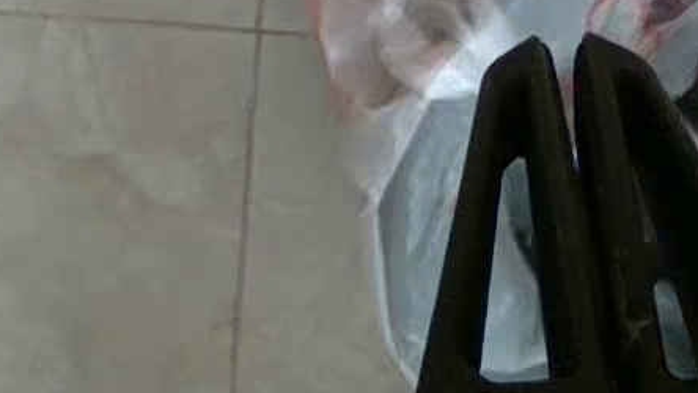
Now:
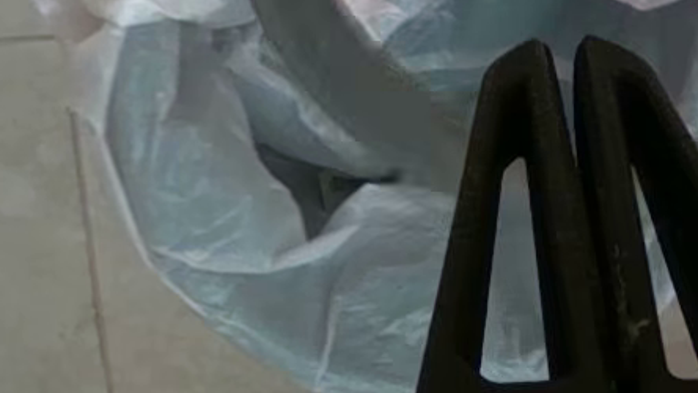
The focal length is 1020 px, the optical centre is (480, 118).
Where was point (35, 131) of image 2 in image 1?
[213, 123]
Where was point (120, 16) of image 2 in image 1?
[428, 88]
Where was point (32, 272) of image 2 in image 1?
[182, 264]
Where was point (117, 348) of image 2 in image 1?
[249, 352]
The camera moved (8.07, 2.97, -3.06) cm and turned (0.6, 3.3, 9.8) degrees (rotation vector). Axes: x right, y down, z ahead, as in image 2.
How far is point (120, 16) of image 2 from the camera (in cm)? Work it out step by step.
Match in image 1: (428, 88)
Lens distortion: small
Corrected for the turn = (428, 88) rotated by (-0.6, -3.3, -9.8) degrees = (366, 113)
Disparity in x = 366 - 120 = 246 px
Pixels from centre = 366 - 480 = -114 px
Depth = (focal length × move right - pixels from centre × move ahead) / disparity = (1020 × 8.07 - (-114) × (-3.06)) / 246 = (8231.4 - 348.84) / 246 = 7882.56 / 246 = 32.0 cm
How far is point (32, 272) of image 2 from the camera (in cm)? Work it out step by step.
Match in image 1: (182, 264)
Lens distortion: small
Corrected for the turn = (182, 264) rotated by (-0.6, -3.3, -9.8) degrees = (148, 332)
Disparity in x = 148 - 32 = 116 px
Pixels from centre = 148 - 480 = -332 px
Depth = (focal length × move right - pixels from centre × move ahead) / disparity = (1020 × 8.07 - (-332) × (-3.06)) / 116 = (8231.4 - 1015.92) / 116 = 7215.48 / 116 = 62.2 cm
